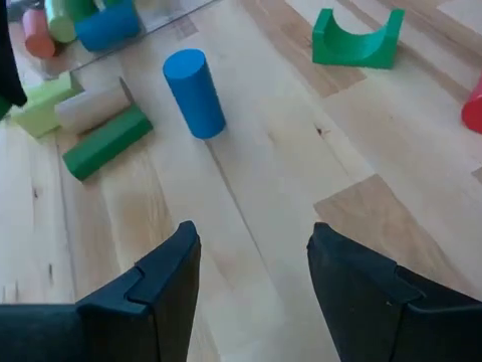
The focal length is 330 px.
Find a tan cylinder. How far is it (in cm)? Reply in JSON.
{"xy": [89, 106], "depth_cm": 27.2}
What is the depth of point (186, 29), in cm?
33.6
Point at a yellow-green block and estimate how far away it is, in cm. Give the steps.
Location: (44, 96)
Edges: (27, 130), (71, 72)
Size in the image = √((71 - 27)² + (130 - 72)²) = 73 px
Actual size ≈ 6.6 cm
Distance = focal length · actual size / size in the image = 330 · 6.6 / 73 = 29.8 cm
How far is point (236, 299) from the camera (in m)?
0.187
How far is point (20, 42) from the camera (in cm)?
41.2
